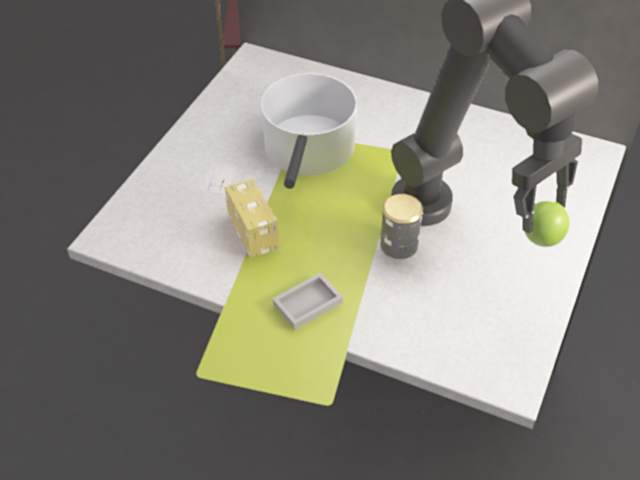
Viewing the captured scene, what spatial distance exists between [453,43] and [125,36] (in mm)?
2546

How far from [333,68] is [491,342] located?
2.763ft

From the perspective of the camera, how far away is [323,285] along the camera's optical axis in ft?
5.460

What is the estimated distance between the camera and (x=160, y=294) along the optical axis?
2.768 m

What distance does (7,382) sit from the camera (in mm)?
2552

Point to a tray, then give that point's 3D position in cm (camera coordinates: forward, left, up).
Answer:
(307, 301), at (164.4, 2.3, -11.3)

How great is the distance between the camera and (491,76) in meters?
1.956

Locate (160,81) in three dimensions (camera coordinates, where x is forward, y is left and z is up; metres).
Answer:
(3.485, 0.622, 0.618)

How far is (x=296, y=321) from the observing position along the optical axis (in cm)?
159.3

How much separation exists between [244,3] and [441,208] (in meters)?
0.735

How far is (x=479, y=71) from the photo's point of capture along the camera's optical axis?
4.792ft

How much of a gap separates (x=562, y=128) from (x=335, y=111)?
702 mm

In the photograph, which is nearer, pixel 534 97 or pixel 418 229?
pixel 534 97

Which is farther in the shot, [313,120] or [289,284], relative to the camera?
[313,120]

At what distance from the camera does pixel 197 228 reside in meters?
1.773

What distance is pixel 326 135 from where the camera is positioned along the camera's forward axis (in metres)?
1.798

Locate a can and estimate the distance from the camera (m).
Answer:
[400, 226], 1.643 m

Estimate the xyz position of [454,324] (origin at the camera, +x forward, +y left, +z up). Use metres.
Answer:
(1.611, -0.242, -0.152)

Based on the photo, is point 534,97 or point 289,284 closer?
point 534,97
